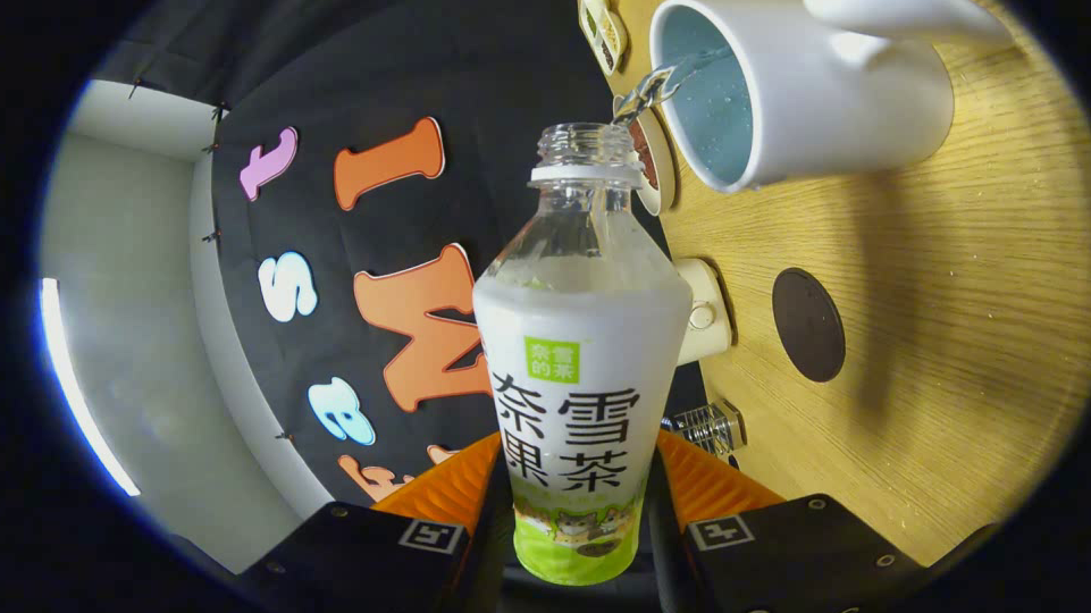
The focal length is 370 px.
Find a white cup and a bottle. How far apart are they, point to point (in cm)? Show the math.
White cup: at (798, 99), depth ~ 7.5 cm
Bottle: at (581, 292), depth ~ 7.9 cm
Offset in the image plane ~ 8.1 cm
Depth offset = 7.9 - 7.5 = 0.4 cm
Straight-line distance = sqrt(offset in the image plane**2 + depth offset**2) = sqrt(8.1**2 + 0.4**2) = 8.1 cm
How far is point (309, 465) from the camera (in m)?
0.835
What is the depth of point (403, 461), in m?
0.761
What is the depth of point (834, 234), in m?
0.202
